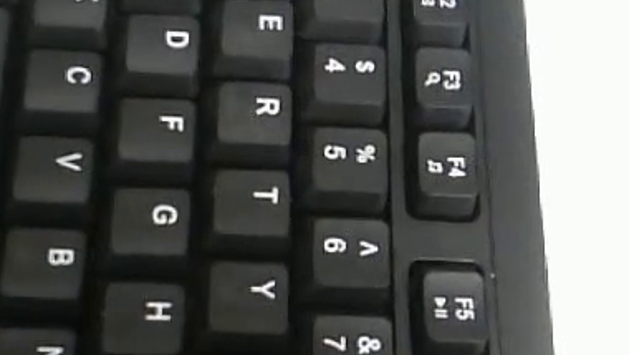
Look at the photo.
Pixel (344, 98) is 2.0cm above the table.
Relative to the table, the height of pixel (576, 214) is 0.0cm.
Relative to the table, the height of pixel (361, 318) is 2.1cm.
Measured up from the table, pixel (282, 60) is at 2.0cm.
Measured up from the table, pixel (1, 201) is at 1.6cm.
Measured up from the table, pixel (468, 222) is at 1.9cm.
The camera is 16.3cm above the table.
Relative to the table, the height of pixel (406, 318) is 1.9cm.
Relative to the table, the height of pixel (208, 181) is 1.8cm.
